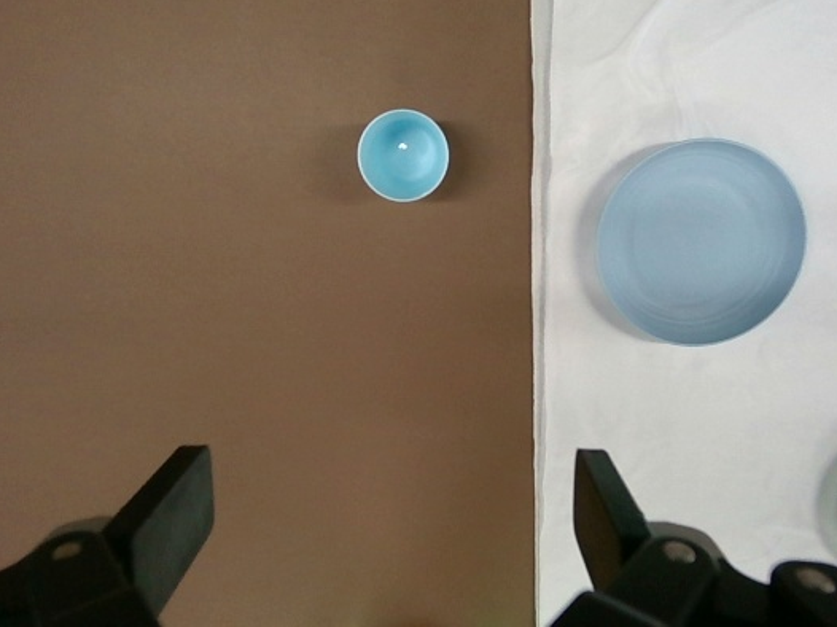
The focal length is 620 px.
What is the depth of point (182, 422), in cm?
64.6
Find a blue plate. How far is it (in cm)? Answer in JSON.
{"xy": [700, 237], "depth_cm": 59.7}
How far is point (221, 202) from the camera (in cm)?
61.0
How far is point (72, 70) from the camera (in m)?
0.592
